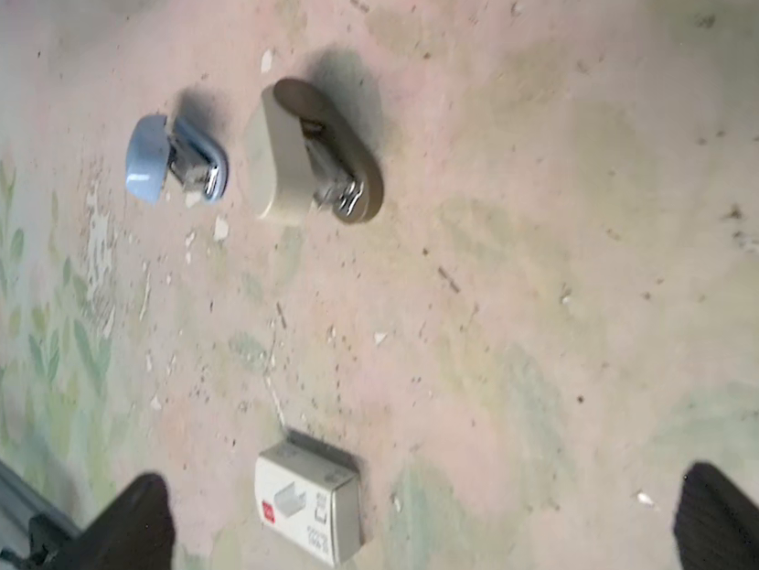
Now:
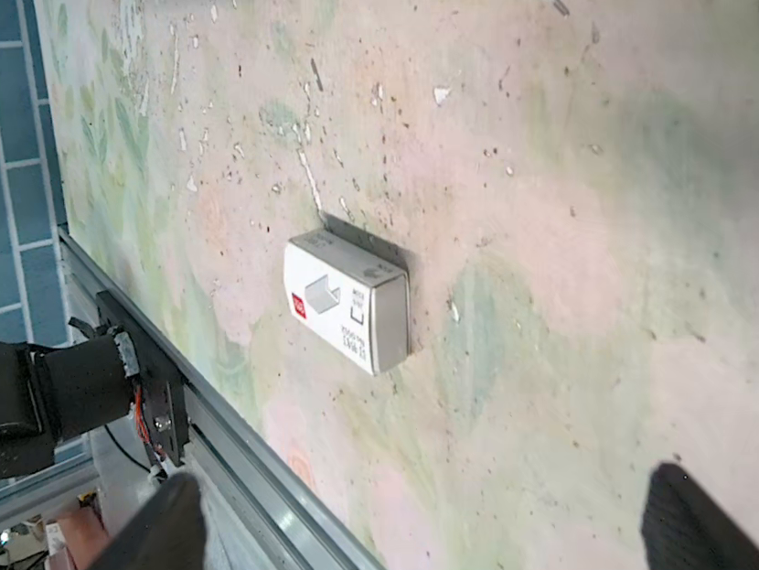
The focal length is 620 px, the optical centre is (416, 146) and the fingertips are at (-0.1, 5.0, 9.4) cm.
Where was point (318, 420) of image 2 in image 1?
out of view
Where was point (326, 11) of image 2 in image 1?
[289, 269]
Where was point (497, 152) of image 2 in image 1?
[421, 380]
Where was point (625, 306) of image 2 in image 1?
[512, 489]
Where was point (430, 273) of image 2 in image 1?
[376, 474]
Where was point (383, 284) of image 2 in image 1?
[341, 486]
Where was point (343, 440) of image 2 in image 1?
out of view
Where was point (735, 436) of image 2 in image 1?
out of view
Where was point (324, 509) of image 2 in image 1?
out of view
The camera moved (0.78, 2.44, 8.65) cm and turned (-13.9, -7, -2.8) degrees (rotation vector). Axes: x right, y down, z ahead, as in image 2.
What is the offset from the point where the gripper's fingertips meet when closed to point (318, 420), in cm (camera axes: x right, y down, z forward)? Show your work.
In image 1: out of view, so can't triangulate
Depth by eye: about 27.8 cm
Right of the camera: about -4.4 cm
Down from the camera: about 11.5 cm
From the fingertips = (right, down, depth) - fingertips = (-4.4, 11.5, 27.8) - (-0.1, 5.0, 9.4) = (-4.3, 6.5, 18.4) cm
Would the fingertips close on that exact spot? no
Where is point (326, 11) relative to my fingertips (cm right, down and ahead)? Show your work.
In image 1: (289, 269)
Lens distortion: small, but non-square pixels can throw off triangulation
Depth by eye: about 22.2 cm
Right of the camera: about -3.2 cm
Down from the camera: about -4.5 cm
From the fingertips = (right, down, depth) - fingertips = (-3.2, -4.5, 22.2) - (-0.1, 5.0, 9.4) = (-3.1, -9.5, 12.8) cm
Would the fingertips close on that exact spot? no
